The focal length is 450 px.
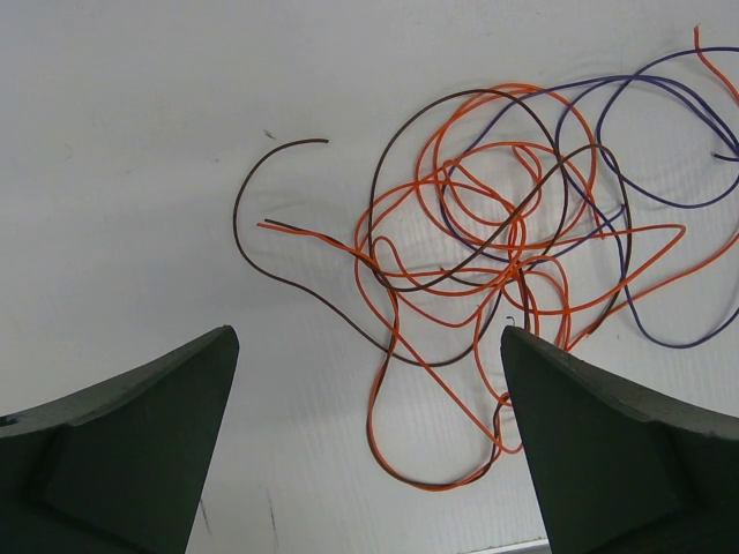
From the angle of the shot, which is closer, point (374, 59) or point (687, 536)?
point (687, 536)

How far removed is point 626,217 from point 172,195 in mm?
262

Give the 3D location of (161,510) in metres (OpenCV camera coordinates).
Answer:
(-0.046, 0.049, 0.097)

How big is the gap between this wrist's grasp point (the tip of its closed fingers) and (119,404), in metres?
0.080

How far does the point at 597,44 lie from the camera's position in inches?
9.92

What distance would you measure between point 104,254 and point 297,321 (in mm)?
118

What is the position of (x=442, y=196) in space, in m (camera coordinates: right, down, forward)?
(0.040, -0.050, 0.257)

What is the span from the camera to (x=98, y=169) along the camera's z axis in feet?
0.841

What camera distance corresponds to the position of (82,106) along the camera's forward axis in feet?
0.830

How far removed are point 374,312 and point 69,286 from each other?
17.9 cm

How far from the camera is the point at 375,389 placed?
0.879 feet

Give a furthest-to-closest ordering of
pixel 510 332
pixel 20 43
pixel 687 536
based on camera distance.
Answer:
1. pixel 20 43
2. pixel 510 332
3. pixel 687 536

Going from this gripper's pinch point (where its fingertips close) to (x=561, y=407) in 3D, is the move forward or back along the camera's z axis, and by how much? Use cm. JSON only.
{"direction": "back", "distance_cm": 4.7}

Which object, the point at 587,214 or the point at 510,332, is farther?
the point at 587,214

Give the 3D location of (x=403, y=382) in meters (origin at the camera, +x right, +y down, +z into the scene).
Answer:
(0.019, 0.058, 0.269)

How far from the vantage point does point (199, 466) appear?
4.64 inches

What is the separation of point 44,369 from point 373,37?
27.2cm

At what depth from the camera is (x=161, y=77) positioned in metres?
0.252

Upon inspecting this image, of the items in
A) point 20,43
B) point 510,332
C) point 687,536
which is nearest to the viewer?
point 687,536

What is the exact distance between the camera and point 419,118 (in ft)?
0.836

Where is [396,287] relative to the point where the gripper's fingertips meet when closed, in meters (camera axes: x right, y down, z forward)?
(0.016, -0.015, 0.113)

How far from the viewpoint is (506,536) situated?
27.9cm

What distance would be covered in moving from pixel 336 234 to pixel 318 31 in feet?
0.371

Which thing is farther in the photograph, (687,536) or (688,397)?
(688,397)

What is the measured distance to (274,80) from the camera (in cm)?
25.3

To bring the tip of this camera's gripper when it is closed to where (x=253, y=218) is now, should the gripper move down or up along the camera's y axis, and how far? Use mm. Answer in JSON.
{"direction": "up", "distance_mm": 55}

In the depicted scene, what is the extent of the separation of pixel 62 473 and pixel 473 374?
9.03 inches
